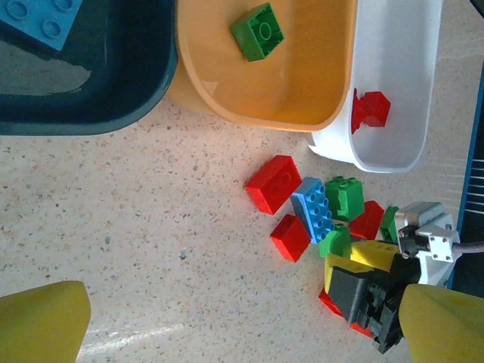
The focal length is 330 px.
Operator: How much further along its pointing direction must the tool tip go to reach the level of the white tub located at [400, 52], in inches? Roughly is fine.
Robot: About 14 in.
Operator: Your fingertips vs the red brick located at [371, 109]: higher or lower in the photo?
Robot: Lower.
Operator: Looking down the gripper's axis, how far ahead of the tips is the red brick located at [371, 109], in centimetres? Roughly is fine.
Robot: About 31 cm.
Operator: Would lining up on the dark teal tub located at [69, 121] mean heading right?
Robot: No.
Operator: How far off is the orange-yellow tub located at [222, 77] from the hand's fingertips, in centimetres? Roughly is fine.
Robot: About 21 cm.
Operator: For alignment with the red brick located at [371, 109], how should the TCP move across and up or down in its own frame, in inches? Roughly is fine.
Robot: Right 6 in, down 1 in.
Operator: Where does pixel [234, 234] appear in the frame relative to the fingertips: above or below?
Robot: Above.
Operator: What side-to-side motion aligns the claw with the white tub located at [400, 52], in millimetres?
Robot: Right 186 mm.
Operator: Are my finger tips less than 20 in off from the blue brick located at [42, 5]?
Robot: Yes.
